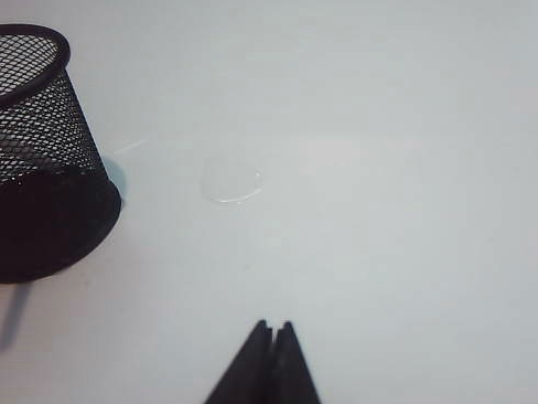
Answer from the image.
**Question:** From the wrist camera view, how far is the holder at (24, 161) from the fingertips?
**Answer:** The separation between the fingertips and the holder at (24, 161) measures 19.0 centimetres.

